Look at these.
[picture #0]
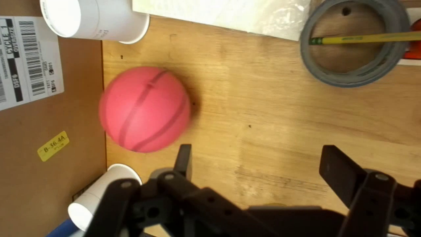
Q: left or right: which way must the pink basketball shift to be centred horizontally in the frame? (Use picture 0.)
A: right
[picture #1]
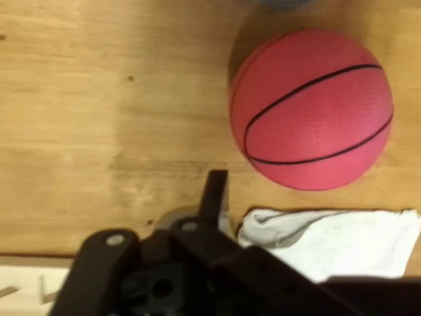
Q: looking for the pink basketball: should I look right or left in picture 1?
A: right
